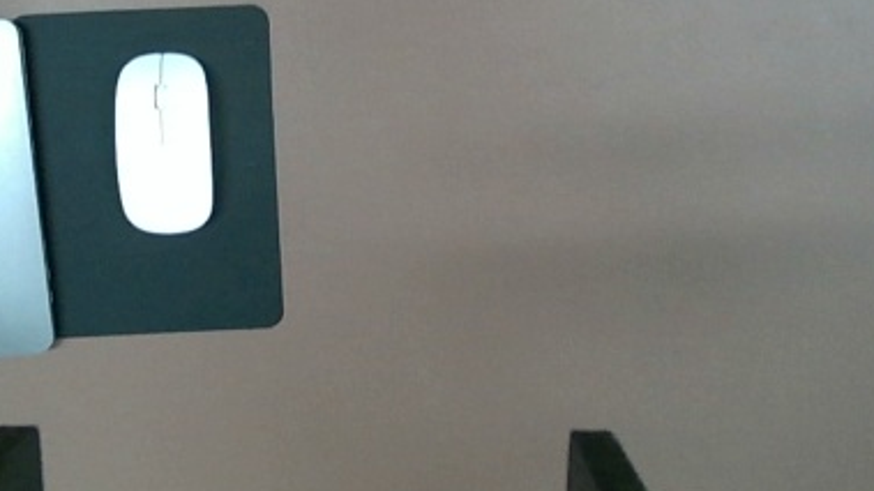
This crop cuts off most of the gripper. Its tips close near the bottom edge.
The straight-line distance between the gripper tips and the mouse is 16 inches.
